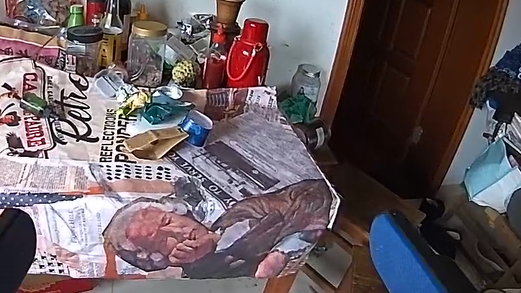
Would the red flask at pixel [250, 54] have to shift left in the image to move horizontally toward the metal lid at pixel [144, 27]?
Yes
If the image were mirrored left-to-right, which side would the metal lid at pixel [144, 27] be on relative to the red flask at pixel [250, 54], left or right?
Right
